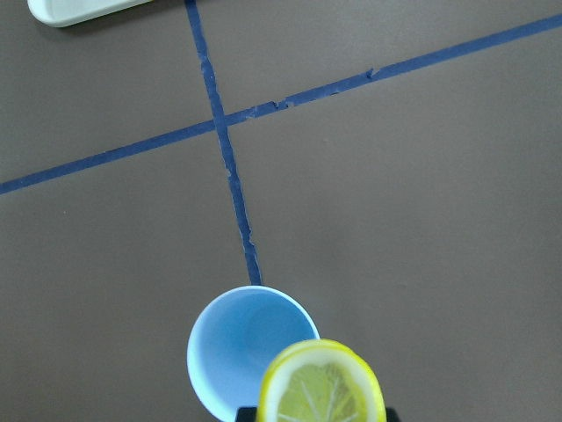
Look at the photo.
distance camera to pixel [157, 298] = 0.327 metres
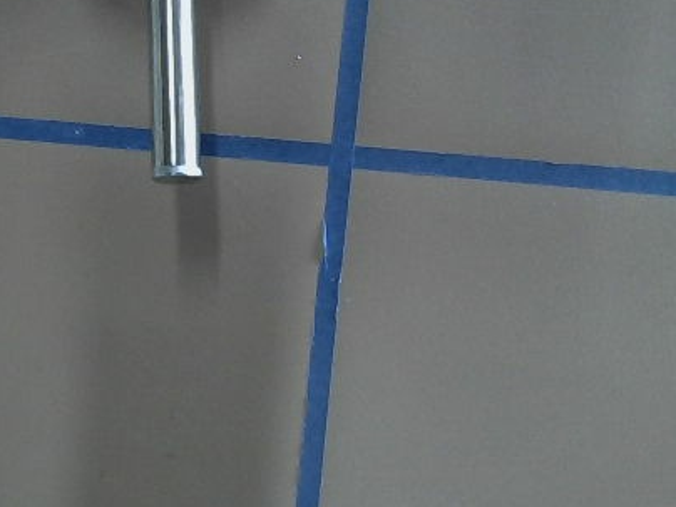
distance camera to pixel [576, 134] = 0.331 metres
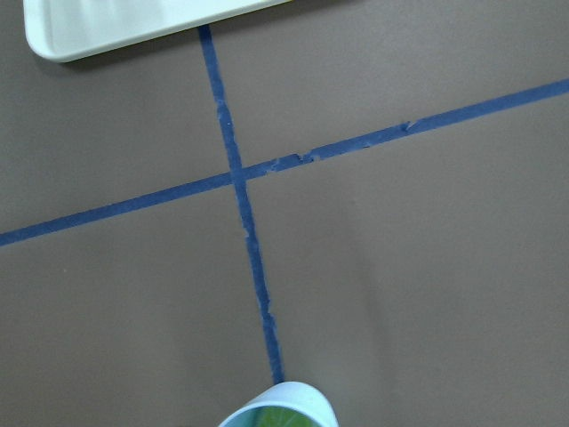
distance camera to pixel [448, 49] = 0.306 metres
